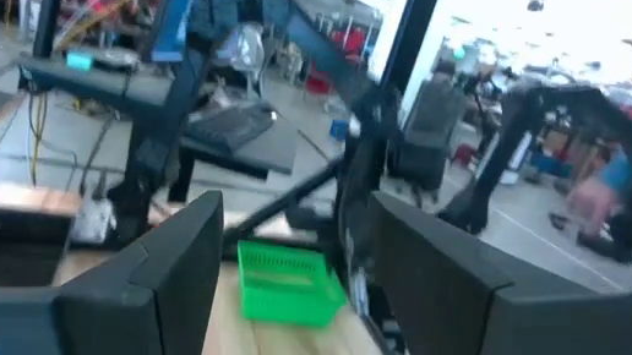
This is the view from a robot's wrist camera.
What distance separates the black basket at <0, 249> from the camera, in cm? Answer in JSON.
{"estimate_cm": 54.4}
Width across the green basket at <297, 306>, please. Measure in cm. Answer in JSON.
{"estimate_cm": 15.9}
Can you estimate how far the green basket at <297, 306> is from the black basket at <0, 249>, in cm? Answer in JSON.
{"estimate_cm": 41.9}
